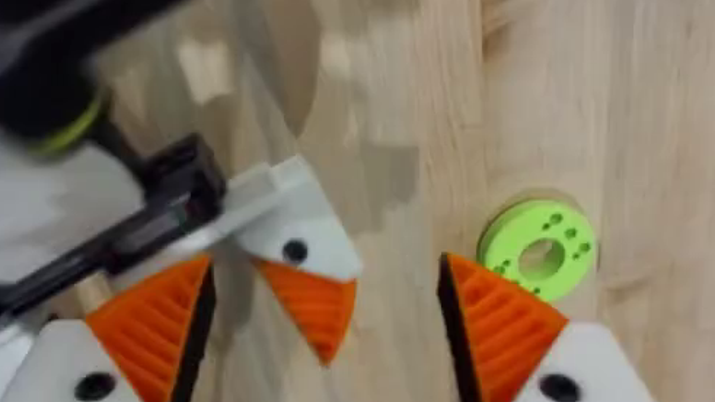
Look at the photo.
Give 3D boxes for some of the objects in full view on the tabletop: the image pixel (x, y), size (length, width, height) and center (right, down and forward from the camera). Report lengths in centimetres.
lime green plastic ring: [545, 246], [8.8, 7.0, 2.1], [13.9, 3.3, 42.7] cm

